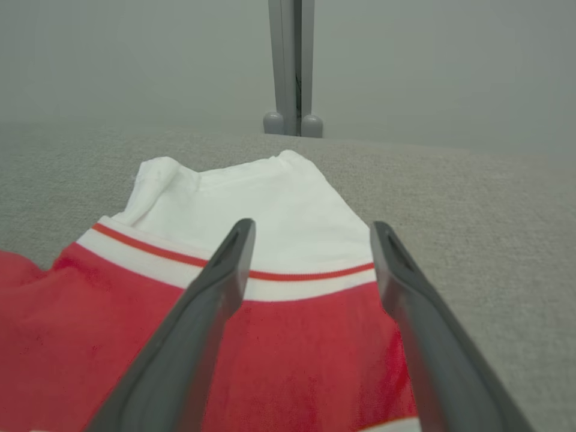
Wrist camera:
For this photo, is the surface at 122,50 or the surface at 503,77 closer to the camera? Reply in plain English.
Weighing the surface at 122,50 against the surface at 503,77 for camera distance, the nearer is the surface at 503,77.
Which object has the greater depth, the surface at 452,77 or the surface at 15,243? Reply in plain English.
Comparing how far the surface at 452,77 and the surface at 15,243 are from the camera, the farther is the surface at 452,77.
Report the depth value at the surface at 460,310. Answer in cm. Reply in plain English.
The surface at 460,310 is at a depth of 12.6 cm.
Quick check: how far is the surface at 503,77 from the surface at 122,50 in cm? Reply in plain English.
The surface at 503,77 and the surface at 122,50 sit about 62.4 cm from each other.
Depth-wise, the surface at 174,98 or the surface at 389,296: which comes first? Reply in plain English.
Checking the surface at 174,98 against the surface at 389,296, the one with less depth is the surface at 389,296.
